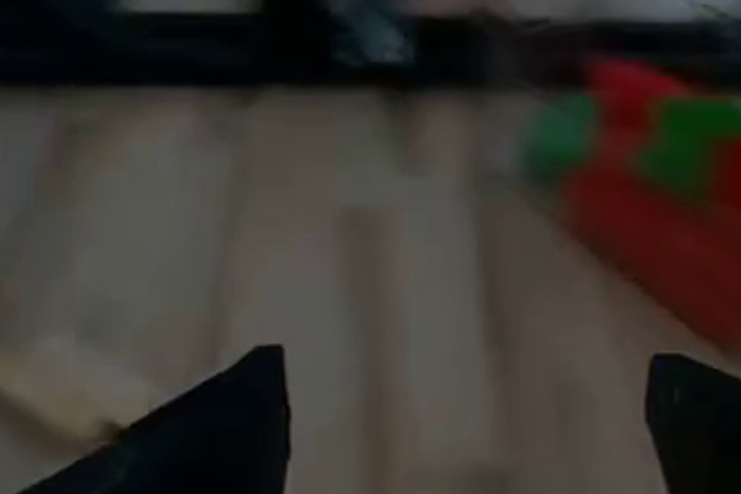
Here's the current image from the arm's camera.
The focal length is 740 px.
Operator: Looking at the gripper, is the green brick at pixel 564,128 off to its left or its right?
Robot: right
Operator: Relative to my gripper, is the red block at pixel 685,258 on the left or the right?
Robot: right
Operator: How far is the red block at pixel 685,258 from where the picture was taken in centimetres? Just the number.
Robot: 39.9
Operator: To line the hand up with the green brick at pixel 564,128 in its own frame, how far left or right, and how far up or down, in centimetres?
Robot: right 8.5, then down 3.4
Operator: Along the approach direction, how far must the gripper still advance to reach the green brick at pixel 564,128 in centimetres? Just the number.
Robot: 36.3
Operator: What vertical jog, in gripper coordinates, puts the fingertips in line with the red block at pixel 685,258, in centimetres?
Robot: down 8.8
